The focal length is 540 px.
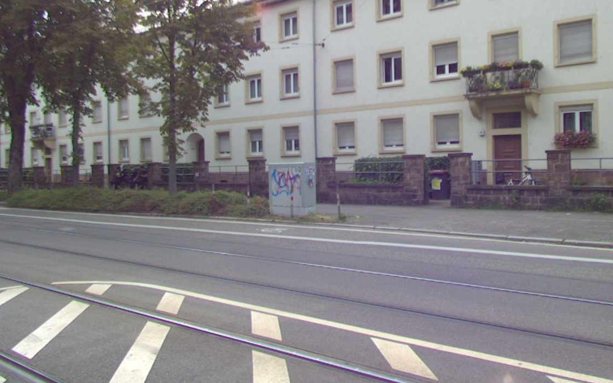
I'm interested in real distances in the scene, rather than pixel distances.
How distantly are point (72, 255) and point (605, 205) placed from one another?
40.2 feet

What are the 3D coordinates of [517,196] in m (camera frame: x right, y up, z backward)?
(5.93, -0.14, -14.96)

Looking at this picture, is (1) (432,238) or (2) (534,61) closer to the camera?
(1) (432,238)

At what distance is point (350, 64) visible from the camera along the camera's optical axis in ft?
85.7

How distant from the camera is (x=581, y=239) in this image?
33.4ft

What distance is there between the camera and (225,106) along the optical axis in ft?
105

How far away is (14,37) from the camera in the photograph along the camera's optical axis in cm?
2426

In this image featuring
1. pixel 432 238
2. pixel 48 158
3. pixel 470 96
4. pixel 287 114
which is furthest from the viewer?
pixel 48 158

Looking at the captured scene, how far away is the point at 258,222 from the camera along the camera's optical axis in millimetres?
14993

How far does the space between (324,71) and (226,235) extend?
1659 cm

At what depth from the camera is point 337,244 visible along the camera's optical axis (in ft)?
33.6

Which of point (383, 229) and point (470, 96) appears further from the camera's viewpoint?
point (470, 96)

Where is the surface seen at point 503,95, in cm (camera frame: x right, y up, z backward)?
(773, 366, -2076)

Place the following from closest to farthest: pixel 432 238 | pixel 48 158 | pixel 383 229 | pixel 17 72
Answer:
1. pixel 432 238
2. pixel 383 229
3. pixel 17 72
4. pixel 48 158

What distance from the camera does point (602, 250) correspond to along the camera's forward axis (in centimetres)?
866

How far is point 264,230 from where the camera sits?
1272cm

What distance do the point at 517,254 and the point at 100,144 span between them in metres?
38.6

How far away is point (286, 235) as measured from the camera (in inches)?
457

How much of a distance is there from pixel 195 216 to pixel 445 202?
819 cm

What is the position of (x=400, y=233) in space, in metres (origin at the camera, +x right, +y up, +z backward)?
(2.01, -0.88, -11.57)

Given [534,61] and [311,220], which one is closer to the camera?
[311,220]

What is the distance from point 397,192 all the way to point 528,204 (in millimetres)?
4260

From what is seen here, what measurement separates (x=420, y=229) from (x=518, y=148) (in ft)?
35.0
